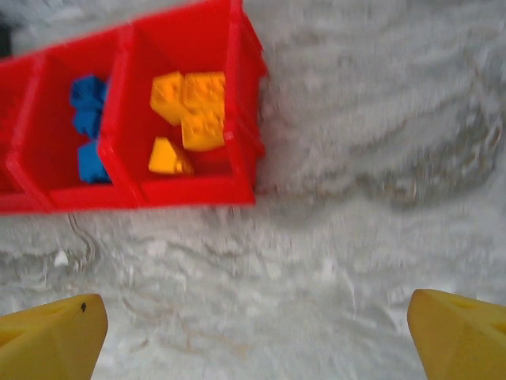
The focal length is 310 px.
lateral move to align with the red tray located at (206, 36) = 0.046 metres left.
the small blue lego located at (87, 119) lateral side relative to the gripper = Left.
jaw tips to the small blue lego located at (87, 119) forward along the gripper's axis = 0.283 metres.
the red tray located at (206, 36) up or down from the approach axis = Up.
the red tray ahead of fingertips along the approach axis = 0.267 metres.
